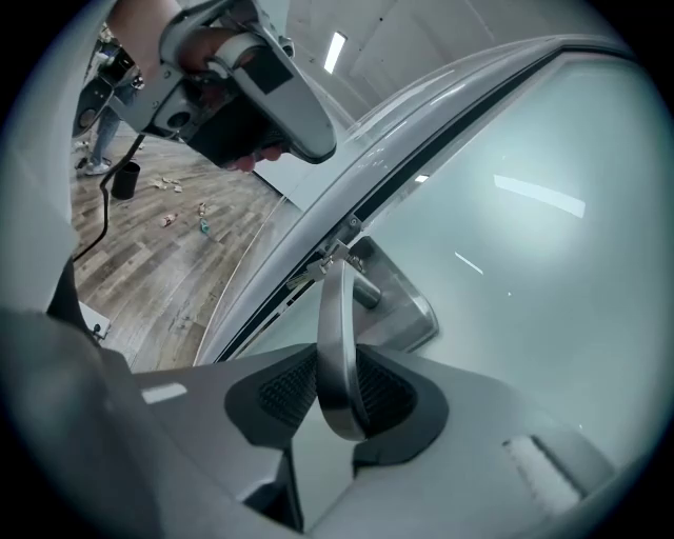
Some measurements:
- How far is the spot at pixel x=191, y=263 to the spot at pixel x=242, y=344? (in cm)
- I get 103.9 cm.
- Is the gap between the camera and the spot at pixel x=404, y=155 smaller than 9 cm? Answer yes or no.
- no
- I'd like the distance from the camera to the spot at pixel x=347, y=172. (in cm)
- The spot at pixel x=347, y=172 sits about 19.8 cm away.
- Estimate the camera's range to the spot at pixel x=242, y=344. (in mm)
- I'd say 349 mm.
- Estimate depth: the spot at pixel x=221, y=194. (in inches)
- 69.3 in.
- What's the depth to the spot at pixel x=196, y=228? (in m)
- Depth: 1.129 m.
